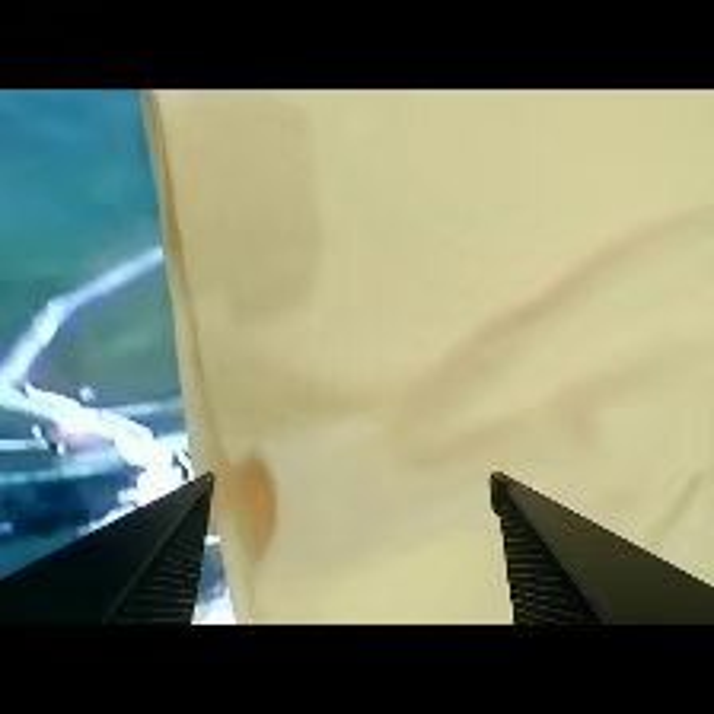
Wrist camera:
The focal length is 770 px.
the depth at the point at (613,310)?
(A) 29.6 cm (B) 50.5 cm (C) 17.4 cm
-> (A)
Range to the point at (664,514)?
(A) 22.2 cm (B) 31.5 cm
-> (B)
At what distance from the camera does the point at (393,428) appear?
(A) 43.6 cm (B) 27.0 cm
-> (B)
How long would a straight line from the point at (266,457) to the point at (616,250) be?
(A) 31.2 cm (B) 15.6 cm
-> (B)
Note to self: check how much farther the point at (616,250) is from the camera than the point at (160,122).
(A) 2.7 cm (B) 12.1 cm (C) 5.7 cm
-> (C)
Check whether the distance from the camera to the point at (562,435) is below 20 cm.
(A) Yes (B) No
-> (B)
